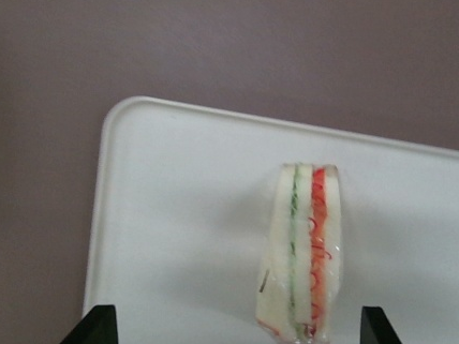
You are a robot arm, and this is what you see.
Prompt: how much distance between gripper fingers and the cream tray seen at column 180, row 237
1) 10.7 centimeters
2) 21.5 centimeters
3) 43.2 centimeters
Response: 2)

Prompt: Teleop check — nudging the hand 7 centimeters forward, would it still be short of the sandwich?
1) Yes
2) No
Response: 1)

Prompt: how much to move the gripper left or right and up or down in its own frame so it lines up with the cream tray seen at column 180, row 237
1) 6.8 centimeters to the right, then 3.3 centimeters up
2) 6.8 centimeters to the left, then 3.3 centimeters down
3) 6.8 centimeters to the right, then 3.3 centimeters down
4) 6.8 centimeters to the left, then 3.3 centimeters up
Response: 2)

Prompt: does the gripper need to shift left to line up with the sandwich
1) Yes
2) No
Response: 2)

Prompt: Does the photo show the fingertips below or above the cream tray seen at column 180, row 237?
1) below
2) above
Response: 1)

